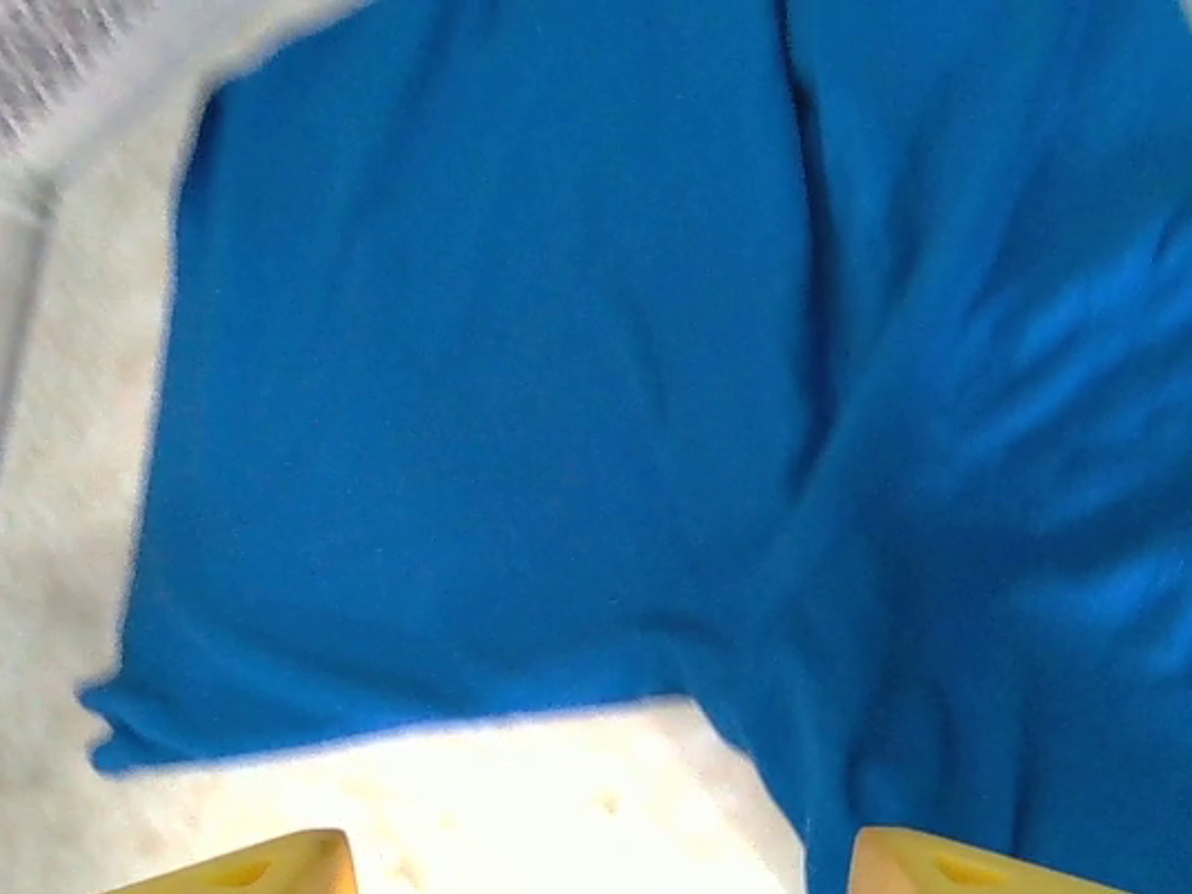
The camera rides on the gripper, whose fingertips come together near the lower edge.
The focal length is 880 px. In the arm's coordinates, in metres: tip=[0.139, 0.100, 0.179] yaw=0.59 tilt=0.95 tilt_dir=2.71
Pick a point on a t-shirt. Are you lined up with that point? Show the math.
T-shirt: pixel (666, 379)
Going straight down, the gripper lands at: (989, 845)
Gap right in the image: about -0.091 m
Gap up in the image: about 0.162 m
Image right, in the arm's axes = (cos(yaw), sin(yaw)) = (cos(0.59), sin(0.59)) = (0.831, 0.556)
Image up, in the arm's axes = (-sin(yaw), cos(yaw)) = (-0.556, 0.831)
Move = gap right * image right + gap up * image up = -0.091 * (0.831, 0.556) + 0.162 * (-0.556, 0.831) = (-0.166, 0.084) m
Target = tip + move = (0.139, 0.100) + (-0.166, 0.084) = (-0.027, 0.184) m
Distance to move = sqrt((-0.166)^2 + 0.084^2) = 0.186 m
Lined up (within 0.02 m)? 0.186 >= 0.02, so no
